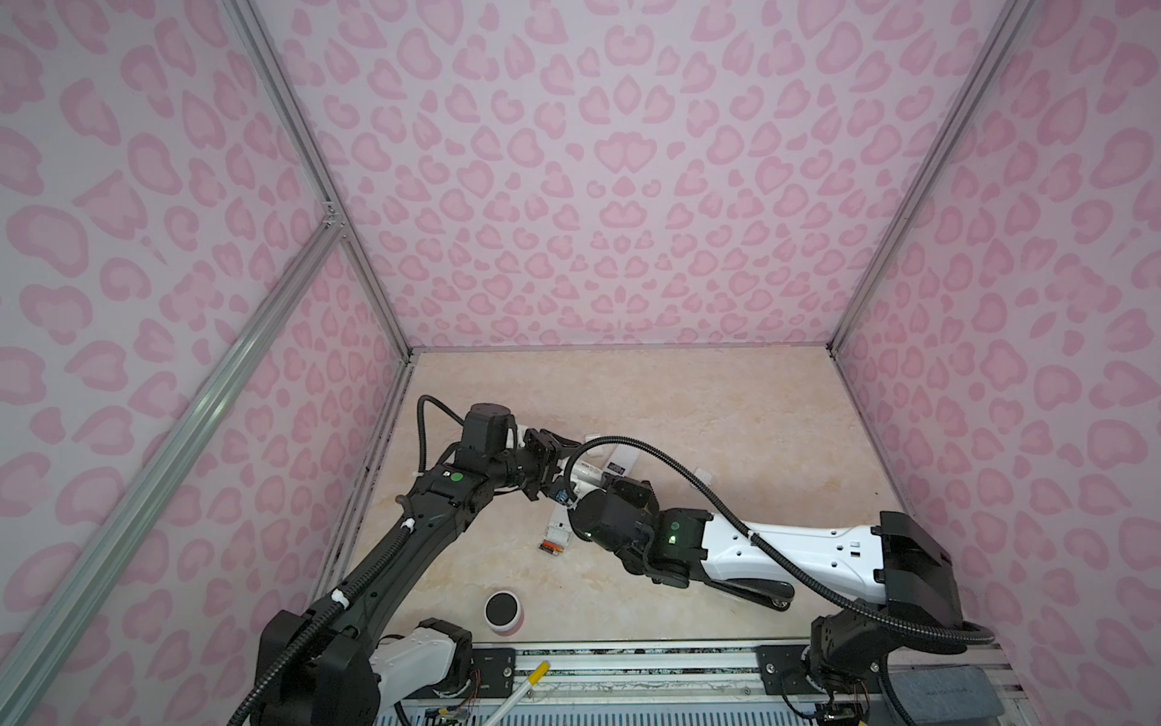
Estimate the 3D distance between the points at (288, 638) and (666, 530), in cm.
39.1
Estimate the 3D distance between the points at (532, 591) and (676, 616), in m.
0.26
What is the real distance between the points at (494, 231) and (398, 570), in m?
0.75
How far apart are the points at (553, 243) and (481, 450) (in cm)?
58.7
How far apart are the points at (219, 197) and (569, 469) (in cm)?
68.1
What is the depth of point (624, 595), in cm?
83.3
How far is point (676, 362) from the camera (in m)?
1.21
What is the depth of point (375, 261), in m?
1.04
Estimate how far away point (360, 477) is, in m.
1.03
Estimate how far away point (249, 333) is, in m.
0.70
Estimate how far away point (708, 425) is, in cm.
107.2
